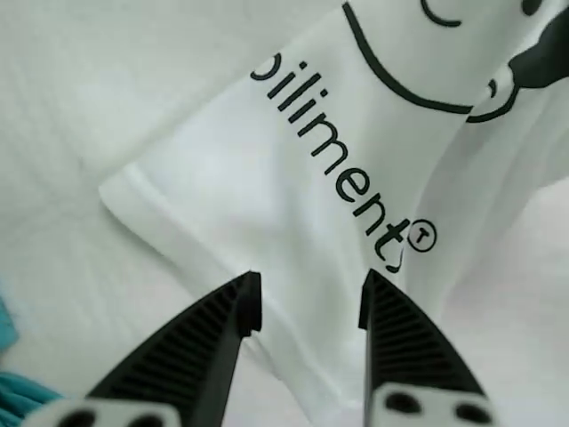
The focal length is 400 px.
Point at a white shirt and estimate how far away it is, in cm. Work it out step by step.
Position in the image: (293, 178)
Endpoints: (283, 48), (476, 246)
Size in the image = √((476 − 283)² + (246 − 48)²) = 277 px
Actual size ≈ 11.1 cm
Distance from the camera = focal length × actual size ÷ size in the image = 400 × 11.1 ÷ 277 = 16.0 cm
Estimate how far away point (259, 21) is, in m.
0.14
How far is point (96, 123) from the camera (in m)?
0.16
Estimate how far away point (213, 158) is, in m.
0.16
